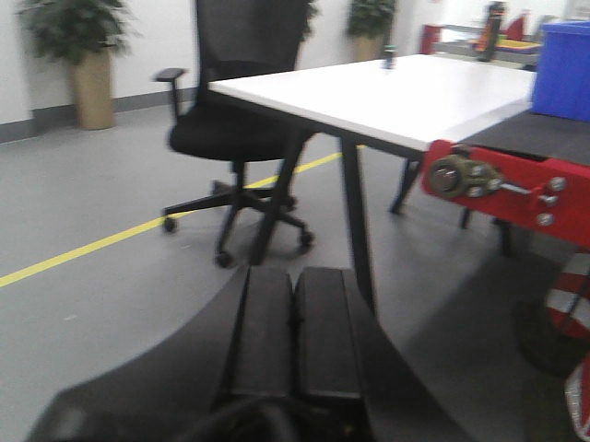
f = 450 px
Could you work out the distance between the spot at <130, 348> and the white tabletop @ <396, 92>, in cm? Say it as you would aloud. One hundred four centimetres.
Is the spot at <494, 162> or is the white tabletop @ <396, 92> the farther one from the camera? The white tabletop @ <396, 92>.
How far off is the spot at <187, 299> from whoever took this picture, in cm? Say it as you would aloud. One hundred fifty-four centimetres.
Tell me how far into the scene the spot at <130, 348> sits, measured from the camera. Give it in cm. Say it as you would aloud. One hundred thirty-two centimetres.
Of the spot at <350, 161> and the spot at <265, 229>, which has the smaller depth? The spot at <350, 161>.
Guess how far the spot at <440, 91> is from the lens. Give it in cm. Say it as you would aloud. One hundred twenty-six centimetres.
